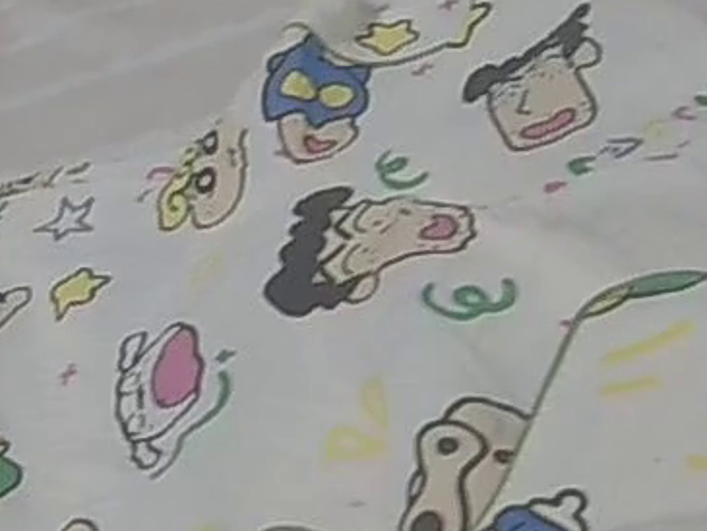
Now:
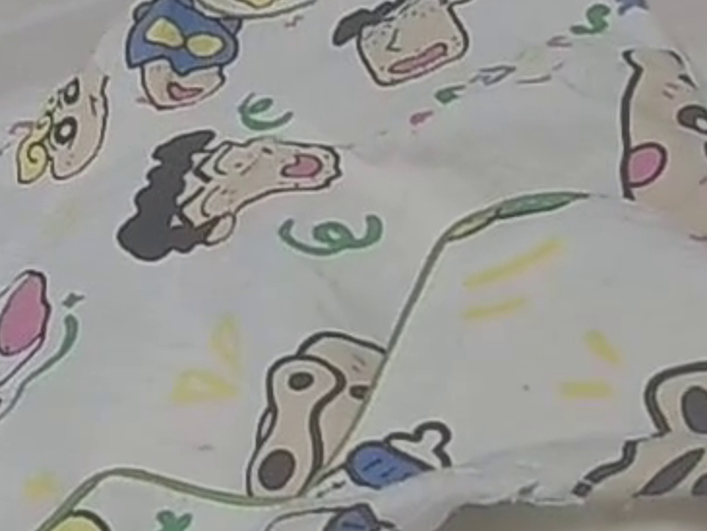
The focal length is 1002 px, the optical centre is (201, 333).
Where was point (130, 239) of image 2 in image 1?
[276, 295]
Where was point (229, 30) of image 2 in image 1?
[358, 78]
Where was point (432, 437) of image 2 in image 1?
[571, 503]
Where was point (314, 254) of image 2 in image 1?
[454, 318]
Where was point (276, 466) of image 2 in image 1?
[426, 524]
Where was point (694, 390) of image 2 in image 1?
out of view
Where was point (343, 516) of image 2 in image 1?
out of view
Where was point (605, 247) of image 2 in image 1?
out of view
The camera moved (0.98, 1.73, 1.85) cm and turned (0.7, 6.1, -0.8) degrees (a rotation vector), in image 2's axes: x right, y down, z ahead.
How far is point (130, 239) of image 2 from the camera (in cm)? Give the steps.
Match in image 1: (276, 295)
Lens distortion: small
Corrected for the turn = (276, 295) rotated by (-0.7, -6.1, 0.8) degrees = (170, 308)
Parallax in y = 308 - 239 = 69 px
Pixels from centre = 308 - 333 = -25 px
Depth = (focal length * move down - pixels from centre * move ahead) / parallax = (1002 * 1.73 - (-25) * 1.85) / 69 = (1733.46 - (-46.25)) / 69 = 1779.71 / 69 = 25.8 cm
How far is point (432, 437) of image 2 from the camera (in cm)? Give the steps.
Match in image 1: (571, 503)
Lens distortion: too large to triangulate
Depth by eye: about 16.5 cm
